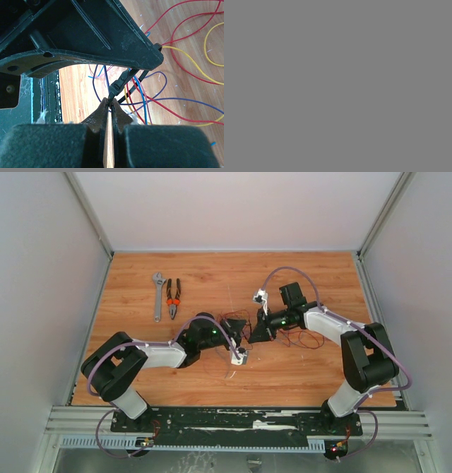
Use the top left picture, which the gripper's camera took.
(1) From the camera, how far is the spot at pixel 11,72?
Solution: Roughly 108 millimetres from the viewpoint.
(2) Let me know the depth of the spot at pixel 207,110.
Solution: Its depth is about 175 millimetres.
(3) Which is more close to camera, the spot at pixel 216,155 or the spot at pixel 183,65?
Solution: The spot at pixel 216,155 is nearer.
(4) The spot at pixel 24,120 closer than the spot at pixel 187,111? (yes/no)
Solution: no
